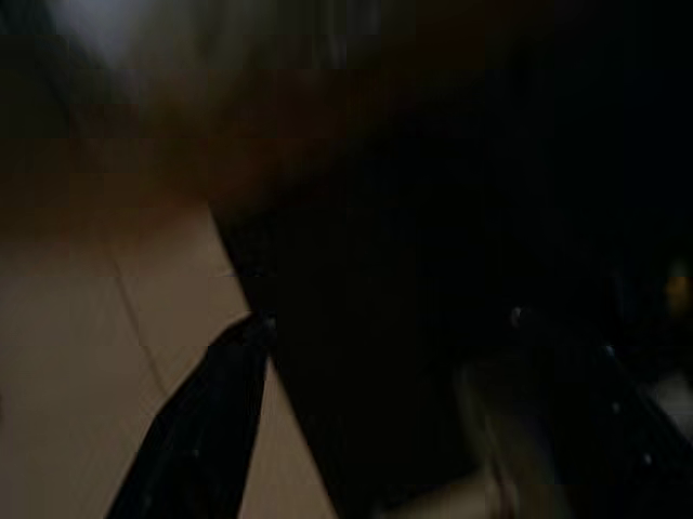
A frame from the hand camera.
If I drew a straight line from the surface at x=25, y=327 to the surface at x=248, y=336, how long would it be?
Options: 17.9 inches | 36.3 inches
36.3 inches
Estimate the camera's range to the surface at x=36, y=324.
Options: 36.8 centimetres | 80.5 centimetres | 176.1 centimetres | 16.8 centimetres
80.5 centimetres
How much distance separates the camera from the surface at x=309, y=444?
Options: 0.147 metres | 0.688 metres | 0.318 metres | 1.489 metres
0.688 metres
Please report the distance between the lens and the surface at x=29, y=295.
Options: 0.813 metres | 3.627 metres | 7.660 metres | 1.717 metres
0.813 metres
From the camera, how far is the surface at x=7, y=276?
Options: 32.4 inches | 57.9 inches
32.4 inches
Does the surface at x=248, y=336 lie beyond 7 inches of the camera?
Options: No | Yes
No
